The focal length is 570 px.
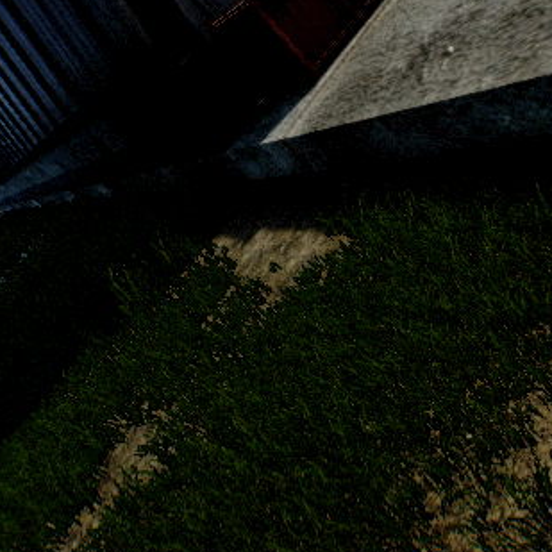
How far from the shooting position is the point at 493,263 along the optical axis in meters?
3.34

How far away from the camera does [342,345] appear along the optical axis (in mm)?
3970

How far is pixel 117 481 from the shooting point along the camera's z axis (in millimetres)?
5267

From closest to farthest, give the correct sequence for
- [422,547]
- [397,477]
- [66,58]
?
[422,547] < [397,477] < [66,58]

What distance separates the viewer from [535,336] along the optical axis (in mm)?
2817

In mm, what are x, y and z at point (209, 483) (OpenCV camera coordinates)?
(-429, 1329, 4138)

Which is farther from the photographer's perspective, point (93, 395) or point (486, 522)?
point (93, 395)

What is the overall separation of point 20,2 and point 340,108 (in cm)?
704

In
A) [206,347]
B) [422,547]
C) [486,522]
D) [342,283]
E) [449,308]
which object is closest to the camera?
[486,522]

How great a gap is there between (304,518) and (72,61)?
8522 mm

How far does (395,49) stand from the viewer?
5103 mm

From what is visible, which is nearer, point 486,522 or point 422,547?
point 486,522

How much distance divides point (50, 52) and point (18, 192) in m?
22.0

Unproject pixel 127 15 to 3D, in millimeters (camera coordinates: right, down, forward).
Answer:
(-1732, -3059, 6314)

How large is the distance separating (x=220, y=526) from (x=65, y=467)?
8.48 feet

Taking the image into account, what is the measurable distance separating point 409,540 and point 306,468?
2.06 ft

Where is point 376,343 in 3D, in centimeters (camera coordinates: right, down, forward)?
(63, 39, 369)

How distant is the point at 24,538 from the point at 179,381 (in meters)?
2.01

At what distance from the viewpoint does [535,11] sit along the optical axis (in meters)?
3.63

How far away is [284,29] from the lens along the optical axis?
19.6ft

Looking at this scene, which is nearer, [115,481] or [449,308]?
[449,308]

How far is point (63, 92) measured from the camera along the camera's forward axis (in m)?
10.8

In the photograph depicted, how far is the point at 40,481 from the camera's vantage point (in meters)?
6.00
